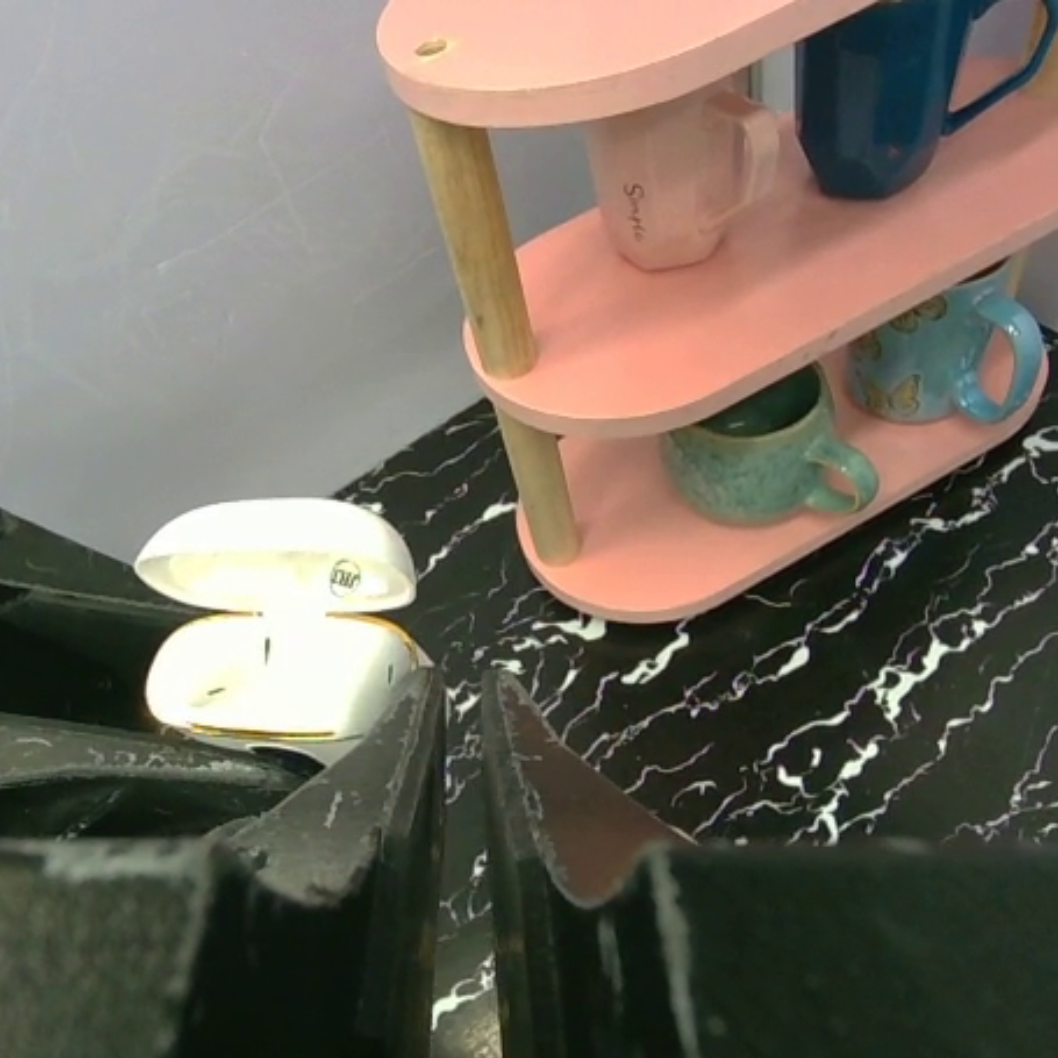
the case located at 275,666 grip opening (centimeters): 4.3
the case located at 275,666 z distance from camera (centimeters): 15.9
